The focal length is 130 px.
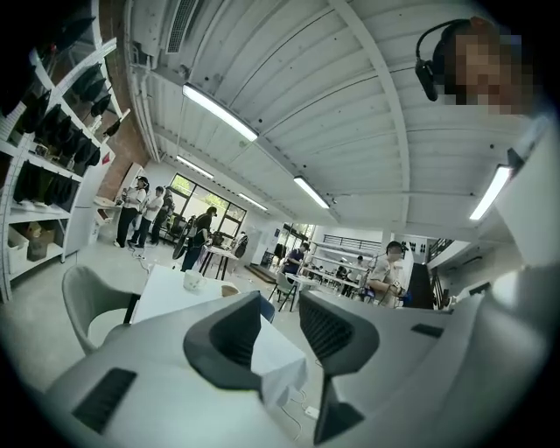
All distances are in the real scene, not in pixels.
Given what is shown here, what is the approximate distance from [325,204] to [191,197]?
4359 millimetres

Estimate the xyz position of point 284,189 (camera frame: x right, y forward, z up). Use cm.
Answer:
(14.4, 368.2, 103.8)

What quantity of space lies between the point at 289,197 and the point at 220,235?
8.800ft

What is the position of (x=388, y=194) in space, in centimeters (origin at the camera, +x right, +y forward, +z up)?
(201.7, 202.7, 58.1)

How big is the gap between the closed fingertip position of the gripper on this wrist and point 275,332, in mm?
627

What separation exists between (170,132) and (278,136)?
9.883 feet

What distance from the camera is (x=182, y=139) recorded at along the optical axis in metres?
2.65

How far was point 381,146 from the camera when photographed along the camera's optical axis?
1365mm

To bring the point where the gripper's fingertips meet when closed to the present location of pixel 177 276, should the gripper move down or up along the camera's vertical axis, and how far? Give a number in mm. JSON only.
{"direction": "down", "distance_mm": 258}

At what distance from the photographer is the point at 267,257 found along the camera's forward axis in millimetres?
5142

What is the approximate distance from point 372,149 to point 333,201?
1.29 m

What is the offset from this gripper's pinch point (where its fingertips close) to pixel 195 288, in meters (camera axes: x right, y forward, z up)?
(-0.477, 0.515, -0.296)

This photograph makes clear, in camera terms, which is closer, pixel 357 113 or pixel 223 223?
pixel 357 113

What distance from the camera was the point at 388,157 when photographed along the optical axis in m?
1.47

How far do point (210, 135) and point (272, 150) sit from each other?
4.973 ft

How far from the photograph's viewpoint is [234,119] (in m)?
1.37

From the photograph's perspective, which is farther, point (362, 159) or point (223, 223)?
point (223, 223)

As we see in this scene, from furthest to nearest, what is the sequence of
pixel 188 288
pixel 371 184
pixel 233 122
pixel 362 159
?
1. pixel 371 184
2. pixel 362 159
3. pixel 233 122
4. pixel 188 288

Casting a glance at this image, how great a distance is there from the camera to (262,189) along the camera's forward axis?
4.22 meters

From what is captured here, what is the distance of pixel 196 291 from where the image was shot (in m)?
0.61

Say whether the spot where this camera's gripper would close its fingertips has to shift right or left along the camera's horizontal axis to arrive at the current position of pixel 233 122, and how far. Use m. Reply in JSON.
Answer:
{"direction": "left", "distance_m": 0.619}

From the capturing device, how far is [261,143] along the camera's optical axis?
6.505 ft

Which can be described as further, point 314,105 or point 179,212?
point 179,212

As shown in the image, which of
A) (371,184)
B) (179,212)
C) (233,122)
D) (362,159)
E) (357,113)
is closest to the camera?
(357,113)

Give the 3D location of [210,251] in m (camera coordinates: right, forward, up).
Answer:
(-1.253, 2.211, -0.468)

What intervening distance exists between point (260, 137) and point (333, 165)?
135.9cm

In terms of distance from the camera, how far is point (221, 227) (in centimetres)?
463.1
